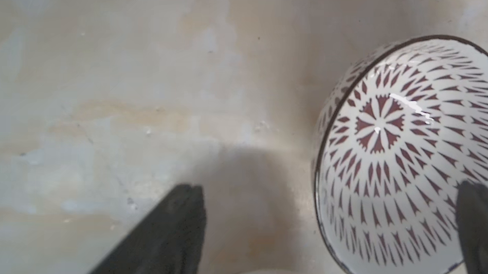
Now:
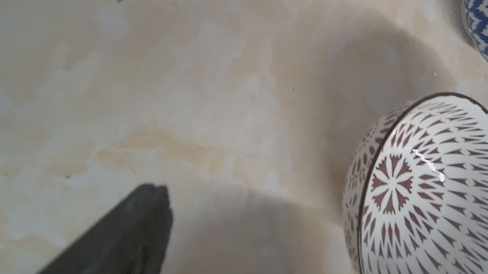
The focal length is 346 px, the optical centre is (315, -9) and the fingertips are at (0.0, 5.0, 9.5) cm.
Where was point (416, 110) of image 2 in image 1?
[396, 54]
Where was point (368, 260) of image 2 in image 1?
[349, 202]
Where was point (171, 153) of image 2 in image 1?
[127, 120]
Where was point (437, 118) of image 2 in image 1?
[427, 56]
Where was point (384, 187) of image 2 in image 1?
[371, 128]
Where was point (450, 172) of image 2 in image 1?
[447, 108]
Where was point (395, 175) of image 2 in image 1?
[383, 115]
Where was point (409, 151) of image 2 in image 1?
[399, 89]
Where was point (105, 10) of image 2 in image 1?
out of view
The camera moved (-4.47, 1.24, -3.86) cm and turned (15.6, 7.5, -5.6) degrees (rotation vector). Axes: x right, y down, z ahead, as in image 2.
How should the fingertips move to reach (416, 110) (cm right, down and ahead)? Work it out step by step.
In image 1: (396, 54)
Lens distortion: small
Without the rotation = (396, 54) rotated by (-15.6, -7.5, 5.6) degrees = (343, 163)
Parallax in x = 343 - 416 = -73 px
Pixels from centre = 343 - 315 = 28 px
Depth = (focal length · move right - pixels from centre · move ahead) / parallax = (346 · (-4.47) - 28 · (-3.86)) / (-73) = (-1546.62 - (-108.08)) / (-73) = -1438.54 / (-73) = 19.7 cm
Right of the camera ≈ 5.8 cm
Down from the camera ≈ 6.3 cm
From the fingertips = (right, down, depth) - fingertips = (5.8, 6.3, 19.7) - (0.0, 5.0, 9.5) = (5.8, 1.3, 10.2) cm
Is that point where the fingertips would close? no
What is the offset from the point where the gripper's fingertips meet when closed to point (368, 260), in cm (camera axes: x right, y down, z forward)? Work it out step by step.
In image 1: (349, 202)
Lens distortion: small
Without the rotation = (349, 202) rotated by (-15.6, -7.5, 5.6) degrees = (275, 362)
Parallax in y = 362 - 260 = 102 px
Pixels from centre = 362 - (-9) = 371 px
Depth = (focal length · move down - pixels from centre · move ahead) / parallax = (346 · 1.24 - 371 · (-3.86)) / 102 = (429.04 - (-1432.06)) / 102 = 1861.1 / 102 = 18.2 cm
Right of the camera ≈ 2.8 cm
Down from the camera ≈ 13.3 cm
From the fingertips = (right, down, depth) - fingertips = (2.8, 13.3, 18.2) - (0.0, 5.0, 9.5) = (2.8, 8.3, 8.7) cm
Is that point where the fingertips would close? no
